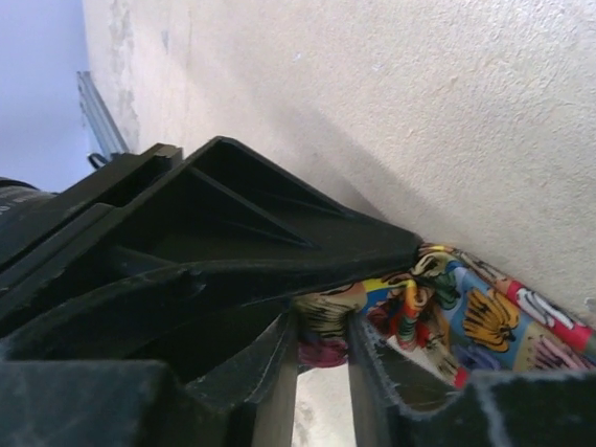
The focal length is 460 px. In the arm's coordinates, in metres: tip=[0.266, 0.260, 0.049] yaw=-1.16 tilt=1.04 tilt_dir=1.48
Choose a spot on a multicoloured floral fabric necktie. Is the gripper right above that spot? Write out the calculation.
Multicoloured floral fabric necktie: pixel (478, 316)
Spot straight below the gripper: (409, 280)
Offset right in the image ≈ 0.035 m
Offset up in the image ≈ 0.005 m (measured parallel to the ground, though from here the point appears below the landing spot)
Image right, in the arm's axes = (cos(yaw), sin(yaw)) = (cos(-1.16), sin(-1.16)) = (0.399, -0.917)
Image up, in the arm's axes = (-sin(yaw), cos(yaw)) = (0.917, 0.399)
Move = offset right × image right + offset up × image up = 0.035 × (0.399, -0.917) + 0.005 × (0.917, 0.399) = (0.019, -0.030) m
Goal = tip + move = (0.266, 0.260) + (0.019, -0.030) = (0.285, 0.230) m
Distance to move = √(0.019² + (-0.030)²) = 0.036 m
Lined up (within 0.02 m)? 0.036 ≥ 0.02, so no
